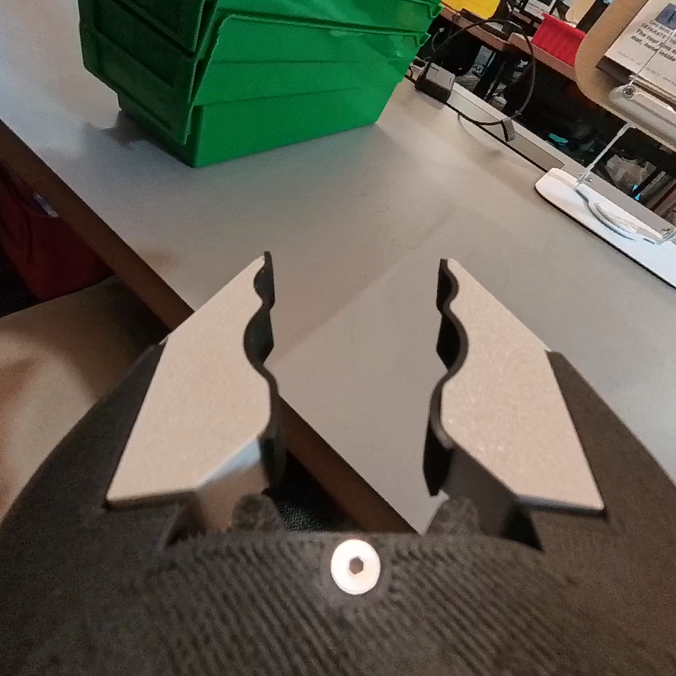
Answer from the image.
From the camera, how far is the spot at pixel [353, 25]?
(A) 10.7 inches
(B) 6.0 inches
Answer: A
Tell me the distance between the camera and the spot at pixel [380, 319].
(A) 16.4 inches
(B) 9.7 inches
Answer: B
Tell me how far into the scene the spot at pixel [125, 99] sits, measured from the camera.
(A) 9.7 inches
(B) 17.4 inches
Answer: A
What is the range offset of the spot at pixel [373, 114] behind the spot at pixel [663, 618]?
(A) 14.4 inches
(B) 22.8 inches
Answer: A
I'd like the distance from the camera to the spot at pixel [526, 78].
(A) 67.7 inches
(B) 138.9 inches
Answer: A
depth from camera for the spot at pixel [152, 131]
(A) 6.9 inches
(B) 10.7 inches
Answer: B
